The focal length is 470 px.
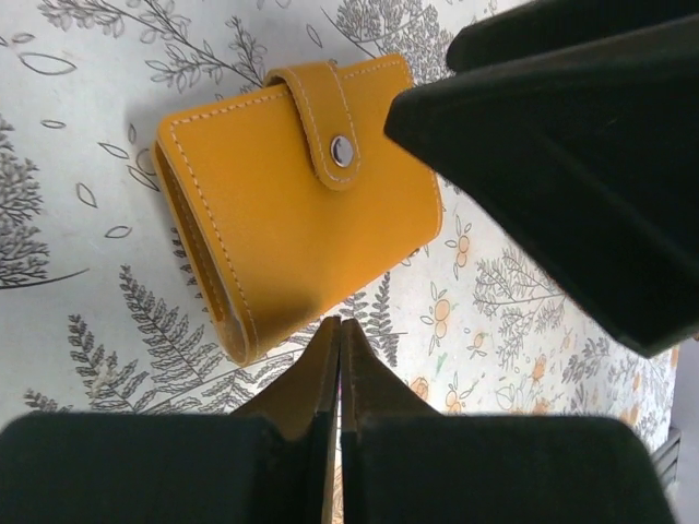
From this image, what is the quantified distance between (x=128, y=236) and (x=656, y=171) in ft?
0.41

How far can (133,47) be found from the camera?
0.411 feet

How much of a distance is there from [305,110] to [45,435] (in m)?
0.12

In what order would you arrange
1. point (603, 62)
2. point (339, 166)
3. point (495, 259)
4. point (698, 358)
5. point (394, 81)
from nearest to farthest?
point (603, 62), point (339, 166), point (394, 81), point (495, 259), point (698, 358)

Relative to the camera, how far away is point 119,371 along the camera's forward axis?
0.13 metres

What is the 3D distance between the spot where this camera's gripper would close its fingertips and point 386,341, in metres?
0.06

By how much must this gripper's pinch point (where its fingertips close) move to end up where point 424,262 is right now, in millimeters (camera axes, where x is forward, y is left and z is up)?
(74, -38, 20)

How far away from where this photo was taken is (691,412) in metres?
0.67

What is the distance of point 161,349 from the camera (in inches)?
5.42

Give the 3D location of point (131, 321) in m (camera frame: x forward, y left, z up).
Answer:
(0.131, 0.061, -0.017)

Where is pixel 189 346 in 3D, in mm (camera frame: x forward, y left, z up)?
(144, 49, -26)

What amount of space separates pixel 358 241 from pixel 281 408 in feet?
0.29

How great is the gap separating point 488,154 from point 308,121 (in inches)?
2.32

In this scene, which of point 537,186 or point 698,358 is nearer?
point 537,186

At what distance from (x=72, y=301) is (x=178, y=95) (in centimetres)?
6.4

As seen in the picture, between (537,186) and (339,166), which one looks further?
(339,166)

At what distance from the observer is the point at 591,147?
0.09m

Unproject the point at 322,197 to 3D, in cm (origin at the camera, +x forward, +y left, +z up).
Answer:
(14.8, 0.8, 2.0)

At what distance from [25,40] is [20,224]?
0.04m

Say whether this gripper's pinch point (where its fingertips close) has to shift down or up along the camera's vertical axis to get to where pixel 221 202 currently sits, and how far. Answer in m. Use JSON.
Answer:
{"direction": "up", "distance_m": 0.036}

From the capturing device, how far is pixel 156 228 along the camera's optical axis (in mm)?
134

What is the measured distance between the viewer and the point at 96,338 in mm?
125

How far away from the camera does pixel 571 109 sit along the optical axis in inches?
3.49

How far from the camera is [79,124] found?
11.8 centimetres

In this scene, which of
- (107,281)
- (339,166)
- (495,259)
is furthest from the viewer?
(495,259)

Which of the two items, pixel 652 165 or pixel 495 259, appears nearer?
pixel 652 165

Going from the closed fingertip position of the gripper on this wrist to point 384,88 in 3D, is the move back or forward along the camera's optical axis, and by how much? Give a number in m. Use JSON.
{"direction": "forward", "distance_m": 0.019}
